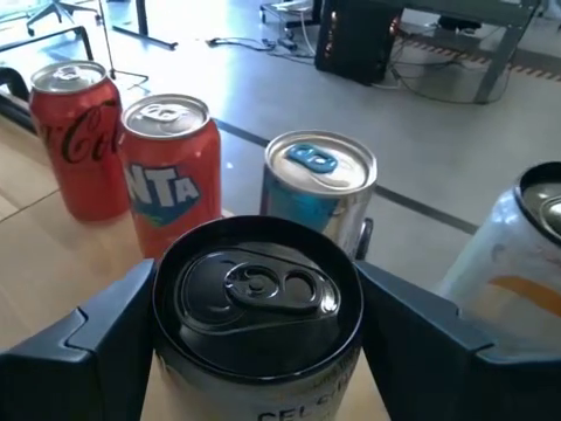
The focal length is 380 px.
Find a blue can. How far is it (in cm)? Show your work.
Position in the image: (319, 168)
Edge pixels: (264, 171), (368, 202)
Span in the image = √((368 - 264)² + (202 - 171)²) = 109 px
Real span ≈ 4.9 cm
Distance = focal length × real span / span in the image = 380 × 4.9 / 109 = 17.1 cm
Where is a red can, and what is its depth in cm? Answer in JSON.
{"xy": [75, 99], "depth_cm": 25.8}
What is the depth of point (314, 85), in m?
2.596
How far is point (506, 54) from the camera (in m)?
2.304
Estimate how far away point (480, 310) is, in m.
0.142
